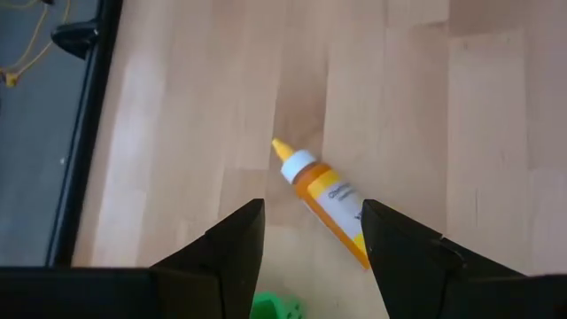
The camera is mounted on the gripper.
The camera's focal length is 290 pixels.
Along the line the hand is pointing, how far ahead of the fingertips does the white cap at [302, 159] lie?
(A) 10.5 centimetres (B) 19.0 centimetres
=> A
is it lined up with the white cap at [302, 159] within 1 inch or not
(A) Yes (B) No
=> A
